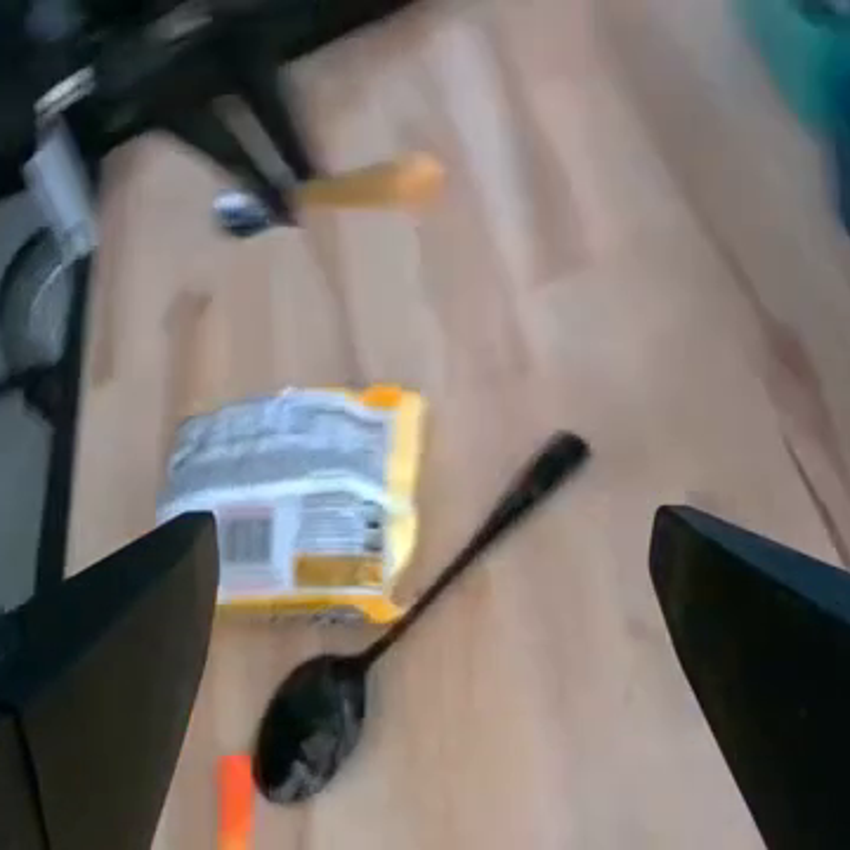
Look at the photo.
the yellow food packet @ (296, 461) broader than 0.2 metres
True or false? Answer: false
how far away is the black spoon @ (317, 709) from the camera in this shot Answer: 0.319 metres, roughly.
Say how far the black spoon @ (317, 709) is from the yellow food packet @ (296, 461). Answer: Straight line: 0.106 metres.
What is the depth value of the yellow food packet @ (296, 461)? Answer: Estimated at 0.345 metres.
